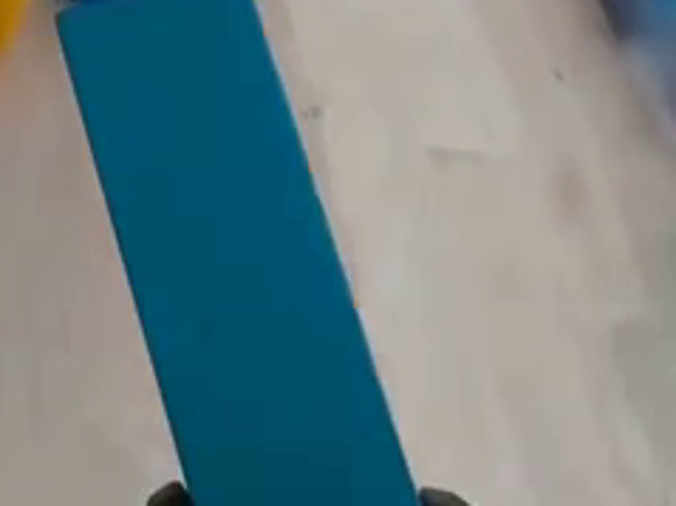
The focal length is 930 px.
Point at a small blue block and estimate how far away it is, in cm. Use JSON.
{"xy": [239, 289], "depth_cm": 10.2}
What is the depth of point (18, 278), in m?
0.231
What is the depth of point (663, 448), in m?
0.317
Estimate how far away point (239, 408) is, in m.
0.100
